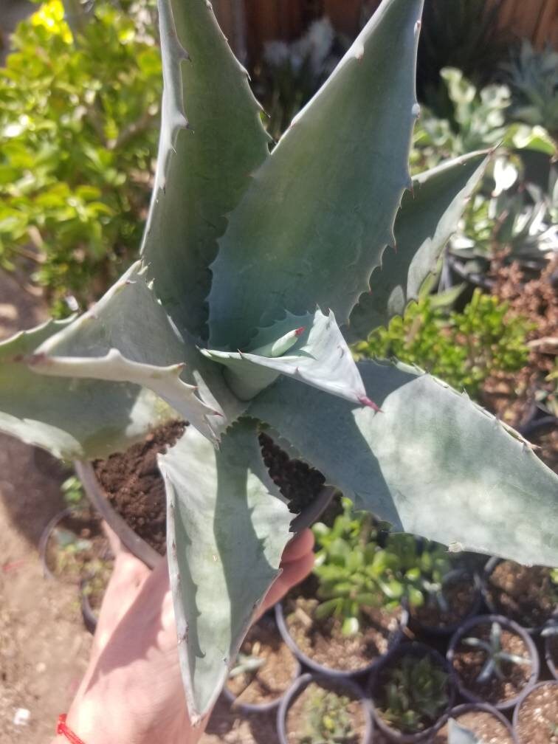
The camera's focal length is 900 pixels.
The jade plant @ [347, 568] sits 97.9 cm from the camera.
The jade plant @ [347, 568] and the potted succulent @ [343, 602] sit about 3.7 cm from each other.
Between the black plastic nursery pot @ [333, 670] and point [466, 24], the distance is 95.7 cm.
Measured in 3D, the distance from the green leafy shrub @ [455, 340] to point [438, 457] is 39.9 cm.
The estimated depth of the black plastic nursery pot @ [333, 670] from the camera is 102.2 cm.
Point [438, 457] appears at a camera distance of 72.3 cm.
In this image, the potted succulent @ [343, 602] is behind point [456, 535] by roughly 28.2 cm.
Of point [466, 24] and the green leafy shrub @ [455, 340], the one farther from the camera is point [466, 24].
